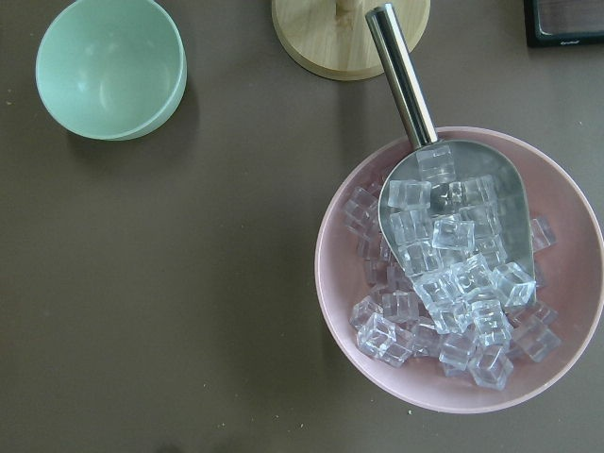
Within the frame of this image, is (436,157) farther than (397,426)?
No

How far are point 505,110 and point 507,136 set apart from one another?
0.119m

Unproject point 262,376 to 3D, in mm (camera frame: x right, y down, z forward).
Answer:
(-38, 141, 407)

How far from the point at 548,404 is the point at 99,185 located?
0.467 meters

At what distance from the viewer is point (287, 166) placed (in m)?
0.420

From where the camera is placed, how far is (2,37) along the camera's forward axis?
0.456m

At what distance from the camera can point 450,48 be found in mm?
416

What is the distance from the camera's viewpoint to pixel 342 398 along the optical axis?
15.75 inches

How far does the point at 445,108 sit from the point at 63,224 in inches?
15.32

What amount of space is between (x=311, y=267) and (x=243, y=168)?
116 millimetres

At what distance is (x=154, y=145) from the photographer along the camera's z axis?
1.419 feet

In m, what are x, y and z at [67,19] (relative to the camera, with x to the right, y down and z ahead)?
(-0.213, -0.186, 0.393)

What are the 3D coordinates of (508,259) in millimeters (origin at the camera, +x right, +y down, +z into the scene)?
(146, 24, 312)

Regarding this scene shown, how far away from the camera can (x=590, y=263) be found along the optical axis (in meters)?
0.309

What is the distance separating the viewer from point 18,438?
0.421m

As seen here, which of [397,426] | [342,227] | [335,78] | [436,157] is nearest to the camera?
[436,157]

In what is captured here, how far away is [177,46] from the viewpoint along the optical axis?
38.2 centimetres

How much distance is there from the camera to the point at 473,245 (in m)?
0.312

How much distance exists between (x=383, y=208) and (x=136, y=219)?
249 millimetres

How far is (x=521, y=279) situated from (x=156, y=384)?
1.089ft

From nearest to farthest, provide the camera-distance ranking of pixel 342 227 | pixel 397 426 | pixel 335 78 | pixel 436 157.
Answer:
pixel 436 157 < pixel 342 227 < pixel 397 426 < pixel 335 78

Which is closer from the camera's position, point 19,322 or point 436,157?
point 436,157
